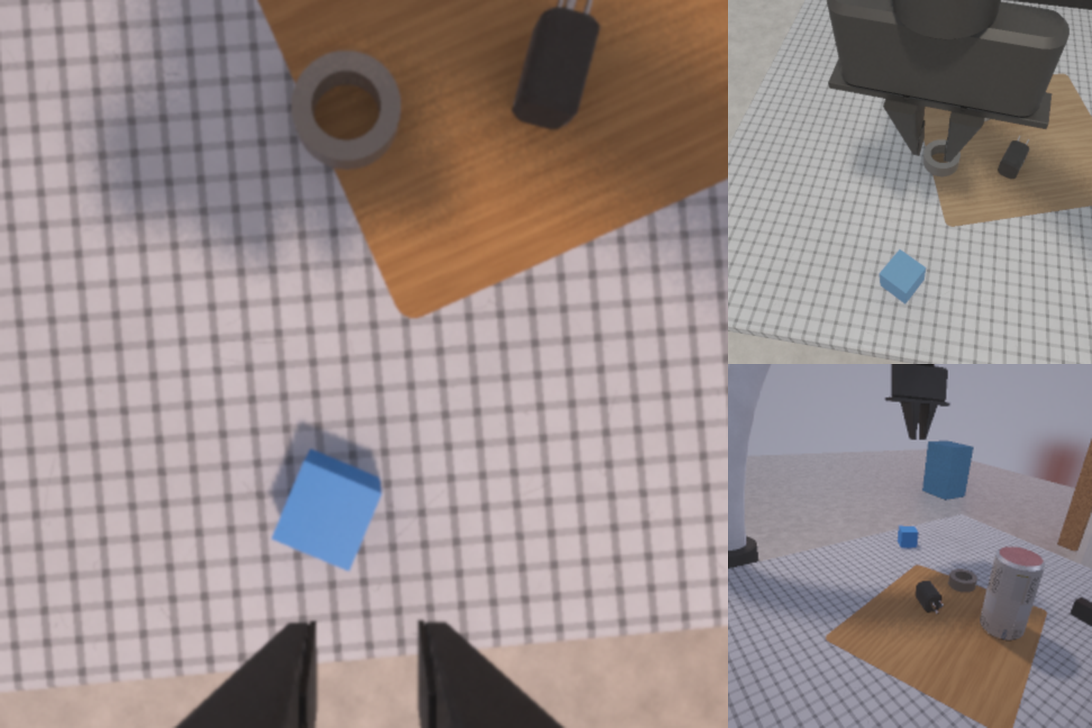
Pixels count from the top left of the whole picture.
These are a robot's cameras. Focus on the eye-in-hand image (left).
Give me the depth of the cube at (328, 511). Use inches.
12.8 inches.
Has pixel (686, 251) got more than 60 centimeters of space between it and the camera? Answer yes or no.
No.
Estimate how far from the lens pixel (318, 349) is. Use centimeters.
36.1 centimeters.
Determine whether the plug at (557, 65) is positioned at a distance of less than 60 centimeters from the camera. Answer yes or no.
Yes.
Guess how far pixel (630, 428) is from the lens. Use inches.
14.3 inches.
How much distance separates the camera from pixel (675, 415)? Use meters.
0.362 meters.
